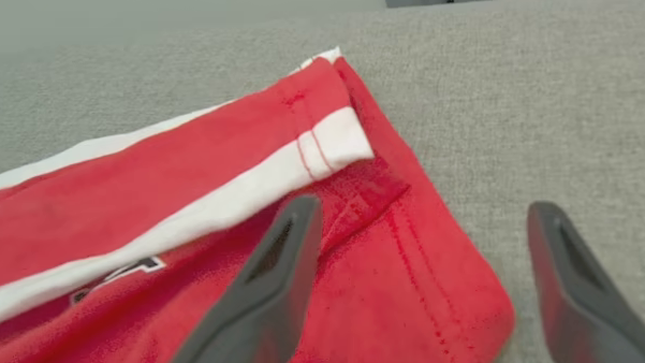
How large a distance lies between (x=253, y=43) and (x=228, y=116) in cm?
8.7

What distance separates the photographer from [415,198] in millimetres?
146

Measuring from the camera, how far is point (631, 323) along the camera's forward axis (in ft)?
0.225

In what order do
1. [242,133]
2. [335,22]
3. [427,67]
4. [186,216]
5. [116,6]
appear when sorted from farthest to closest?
[116,6] > [335,22] > [427,67] > [242,133] > [186,216]

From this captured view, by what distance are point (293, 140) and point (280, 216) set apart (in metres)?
0.050

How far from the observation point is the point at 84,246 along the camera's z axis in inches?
6.09

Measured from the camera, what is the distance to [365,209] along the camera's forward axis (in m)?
0.144

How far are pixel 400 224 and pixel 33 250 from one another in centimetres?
10.1

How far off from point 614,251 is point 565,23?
116 millimetres

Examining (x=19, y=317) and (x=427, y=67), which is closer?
(x=19, y=317)

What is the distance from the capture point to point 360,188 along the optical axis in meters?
0.144

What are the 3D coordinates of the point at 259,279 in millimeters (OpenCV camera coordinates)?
(-10, 16, 87)

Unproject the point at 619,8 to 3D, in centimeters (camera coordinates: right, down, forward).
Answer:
(12.2, -7.3, 19.8)

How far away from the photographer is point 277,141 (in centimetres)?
15.1

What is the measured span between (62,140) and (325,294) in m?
0.149

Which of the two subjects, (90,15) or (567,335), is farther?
(90,15)

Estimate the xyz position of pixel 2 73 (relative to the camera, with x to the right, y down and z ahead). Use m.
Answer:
(-0.168, -0.058, 0.315)

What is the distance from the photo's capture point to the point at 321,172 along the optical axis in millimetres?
137

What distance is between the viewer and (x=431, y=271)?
0.130 meters

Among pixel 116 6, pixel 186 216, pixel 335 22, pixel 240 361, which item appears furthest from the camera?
pixel 116 6

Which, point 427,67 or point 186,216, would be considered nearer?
point 186,216

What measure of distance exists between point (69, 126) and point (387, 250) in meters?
0.162

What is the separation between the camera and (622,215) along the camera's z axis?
12.5cm
